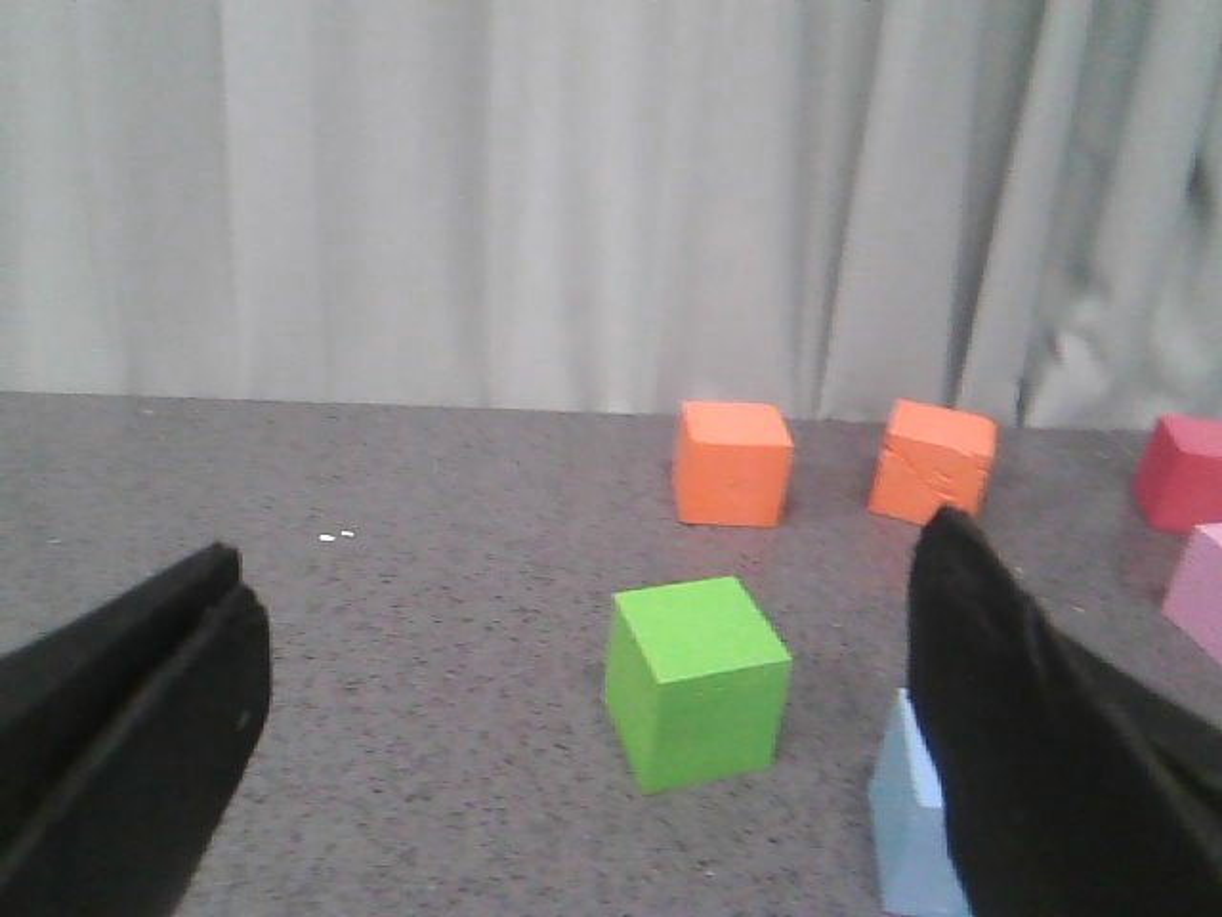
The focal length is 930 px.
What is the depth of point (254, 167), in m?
0.642
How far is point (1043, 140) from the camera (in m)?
0.643
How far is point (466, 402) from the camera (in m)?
0.728
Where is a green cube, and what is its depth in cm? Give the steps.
Location: (697, 663)
Edges: (684, 583), (712, 777)
Apparent size = sqrt((712 - 684)^2 + (777 - 583)^2) = 196 px
Real size: about 8.3 cm
Distance from the camera = focal length * real size / apparent size = 930 * 8.3 / 196 = 39.4 cm
